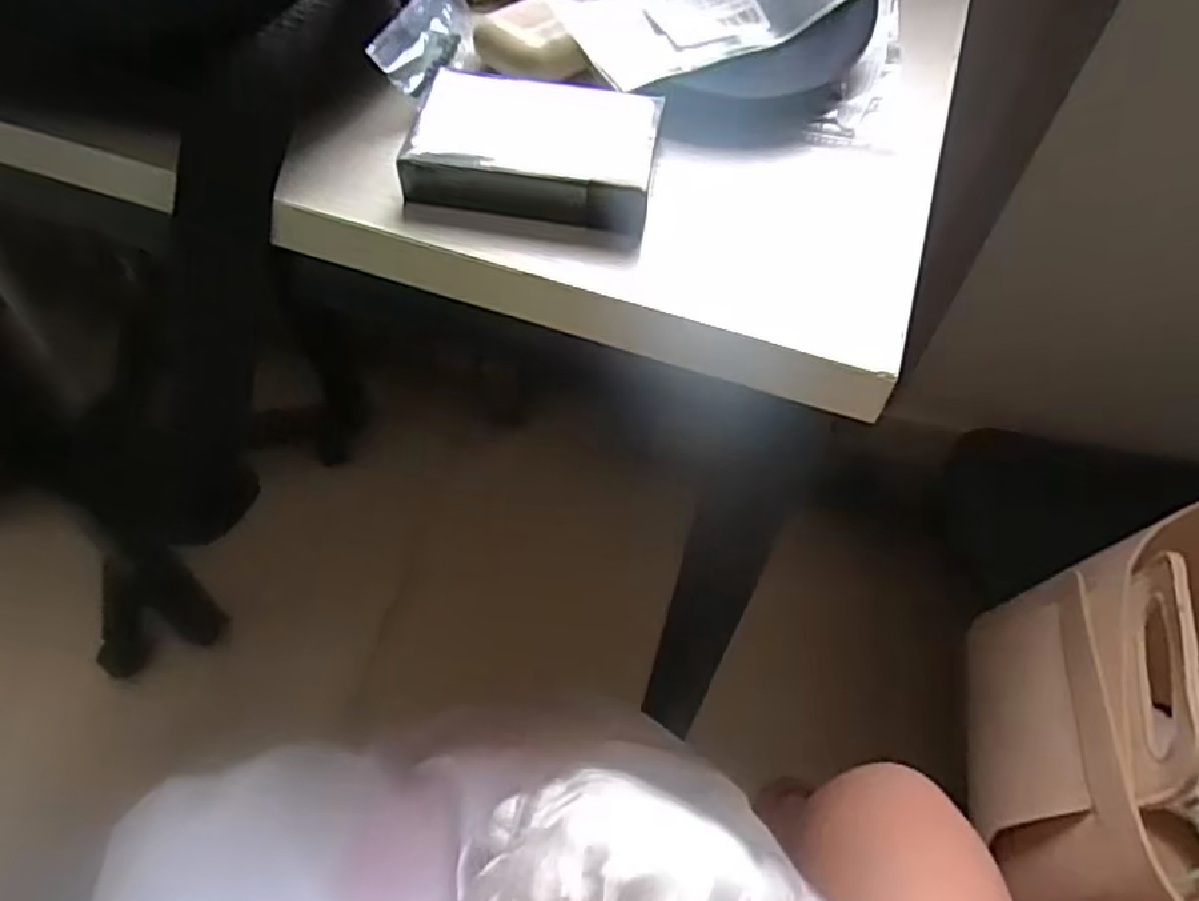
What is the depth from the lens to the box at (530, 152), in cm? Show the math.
Opposite edges: (409, 132), (653, 170)
Actual span parallel to the image plane ≈ 9.2 cm
Apparent span = √((653 - 409)² + (170 - 132)²) = 247 px
Focal length ≈ 820 px
Depth = focal length · actual span / apparent span = 820 · 9.2 / 247 = 30.5 cm
